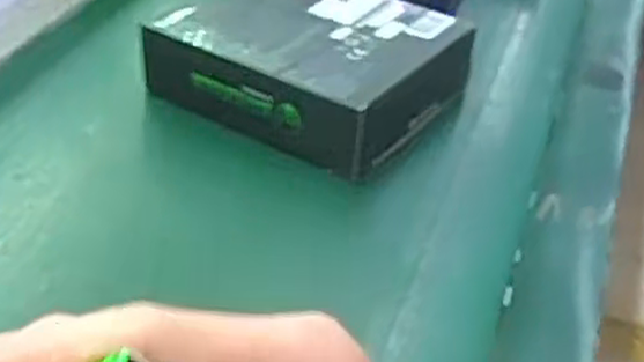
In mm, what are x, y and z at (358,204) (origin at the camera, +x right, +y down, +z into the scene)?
(26, 16, 632)

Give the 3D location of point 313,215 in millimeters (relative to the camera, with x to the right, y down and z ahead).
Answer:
(-6, 25, 632)

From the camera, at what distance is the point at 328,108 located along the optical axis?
21.25 inches

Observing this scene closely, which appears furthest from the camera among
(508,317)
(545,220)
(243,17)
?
(243,17)

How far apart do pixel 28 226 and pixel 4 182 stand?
0.109 ft

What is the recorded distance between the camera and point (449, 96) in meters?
0.63

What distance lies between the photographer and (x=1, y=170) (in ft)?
1.77

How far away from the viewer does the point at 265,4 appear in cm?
65.7

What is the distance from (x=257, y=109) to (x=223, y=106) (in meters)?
0.03

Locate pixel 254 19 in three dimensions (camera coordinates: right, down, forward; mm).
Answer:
(-47, -113, 621)

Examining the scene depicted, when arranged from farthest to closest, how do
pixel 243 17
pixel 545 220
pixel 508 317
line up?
pixel 243 17
pixel 545 220
pixel 508 317

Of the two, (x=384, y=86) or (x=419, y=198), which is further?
(x=419, y=198)

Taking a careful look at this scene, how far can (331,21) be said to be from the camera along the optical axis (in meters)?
0.64

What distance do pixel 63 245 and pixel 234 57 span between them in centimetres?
16.9

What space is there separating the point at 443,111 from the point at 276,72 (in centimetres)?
12.7

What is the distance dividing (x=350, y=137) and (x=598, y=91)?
219 millimetres

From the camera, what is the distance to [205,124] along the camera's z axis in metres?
0.60

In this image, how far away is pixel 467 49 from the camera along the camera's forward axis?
634 millimetres

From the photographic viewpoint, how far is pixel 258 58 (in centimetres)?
59.1

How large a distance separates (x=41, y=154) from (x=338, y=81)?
0.19m

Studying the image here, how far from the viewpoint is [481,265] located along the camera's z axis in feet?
2.44

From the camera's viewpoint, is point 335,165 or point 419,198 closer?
point 335,165
